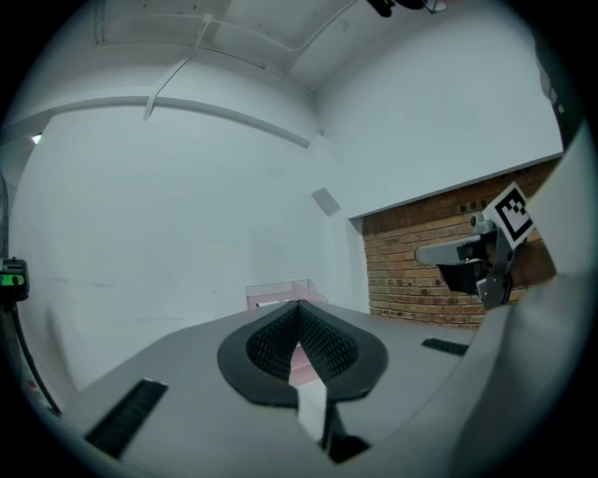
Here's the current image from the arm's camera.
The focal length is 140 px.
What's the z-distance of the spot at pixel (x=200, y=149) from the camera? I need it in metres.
approx. 0.616 m
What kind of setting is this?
An indoor room with white walls
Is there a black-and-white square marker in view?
Yes, there is one on the right side of the photo.
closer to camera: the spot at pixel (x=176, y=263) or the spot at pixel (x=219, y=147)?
the spot at pixel (x=176, y=263)
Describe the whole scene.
A wide, round-edged view shows a room with plain white walls, a pale ceiling and a section of brick on the right. Dark textured gripper fingers and a grey surface fill the bottom, with a clear pinkish box-like object just beyond them. Another gripper-like device is at the right, and a dark device with a green light or screen is at the left edge.
